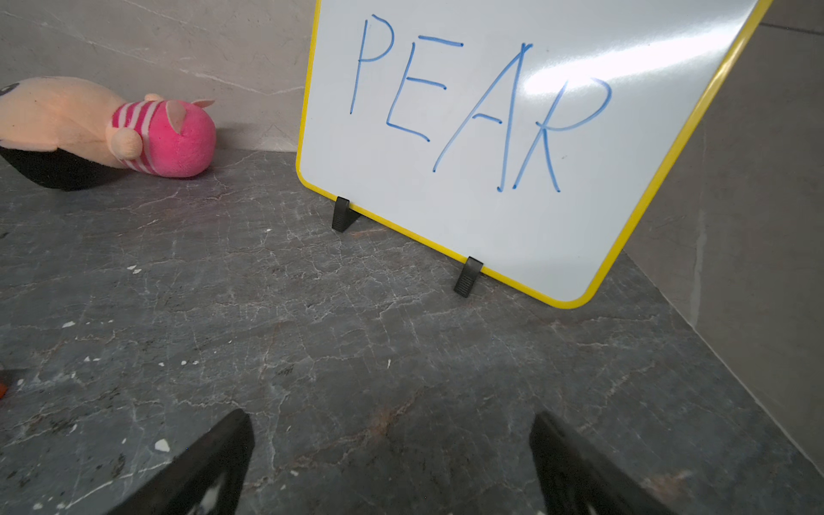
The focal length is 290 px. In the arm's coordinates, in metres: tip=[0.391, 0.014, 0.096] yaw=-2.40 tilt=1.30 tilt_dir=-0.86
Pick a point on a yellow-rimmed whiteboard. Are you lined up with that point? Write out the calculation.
Yellow-rimmed whiteboard: at (499, 124)
Going straight down, the gripper lands at: (385, 488)
Gap right in the image ≈ 0.071 m
Gap up in the image ≈ 0.183 m
Image right, in the arm's axes = (cos(yaw), sin(yaw)) = (cos(-2.40), sin(-2.40)) = (-0.737, -0.675)
Image up, in the arm's axes = (-sin(yaw), cos(yaw)) = (0.675, -0.737)
Move = gap right × image right + gap up × image up = 0.071 × (-0.737, -0.675) + 0.183 × (0.675, -0.737) = (0.071, -0.183) m
Goal = tip + move = (0.391, 0.014) + (0.071, -0.183) = (0.462, -0.169) m
Length of the move = √(0.071² + (-0.183)²) = 0.196 m
Lined up (within 0.02 m)? 0.196 ≥ 0.02, so no
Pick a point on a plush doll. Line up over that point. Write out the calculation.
Plush doll: at (73, 133)
Going straight down, the gripper lands at: (385, 488)
Gap right in the image ≈ -0.298 m
Gap up in the image ≈ 0.230 m
Image right, in the arm's axes = (cos(yaw), sin(yaw)) = (cos(-2.40), sin(-2.40)) = (-0.737, -0.675)
Image up, in the arm's axes = (-sin(yaw), cos(yaw)) = (0.675, -0.737)
Move = gap right × image right + gap up × image up = -0.298 × (-0.737, -0.675) + 0.230 × (0.675, -0.737) = (0.375, 0.032) m
Goal = tip + move = (0.391, 0.014) + (0.375, 0.032) = (0.766, 0.046) m
Length of the move = √(0.375² + 0.032²) = 0.376 m
Lined up to begin with (within 0.02 m)? 0.376 ≥ 0.02, so no
